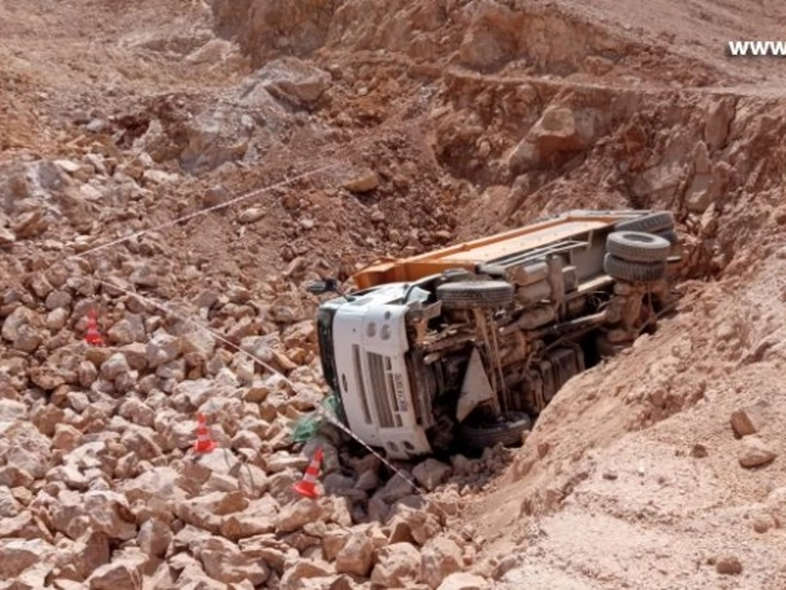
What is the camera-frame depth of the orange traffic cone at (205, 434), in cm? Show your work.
Edge pixels: (203, 414), (198, 454)
Actual span parallel to the image plane ≈ 38.1 cm
Span in the image = √((203 − 198)² + (454 − 414)²) = 40 px
Focal length ≈ 1070 px
Distance from the camera = focal length × actual span ÷ span in the image = 1070 × 38.1 ÷ 40 = 1019.2 cm
